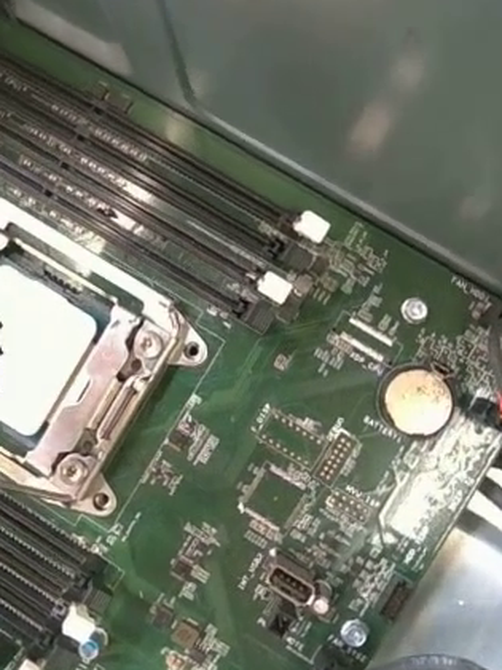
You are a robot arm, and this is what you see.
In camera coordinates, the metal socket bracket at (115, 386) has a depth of 8 inches.
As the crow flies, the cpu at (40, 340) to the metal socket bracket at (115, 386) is 1 inch.
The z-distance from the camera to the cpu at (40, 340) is 8 inches.
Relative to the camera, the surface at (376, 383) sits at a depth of 8 inches.
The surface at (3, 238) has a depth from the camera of 8 inches.
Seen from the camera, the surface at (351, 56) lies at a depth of 4 inches.
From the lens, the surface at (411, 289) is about 8 inches away.
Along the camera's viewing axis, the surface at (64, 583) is 8 inches out.
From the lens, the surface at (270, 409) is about 8 inches away.
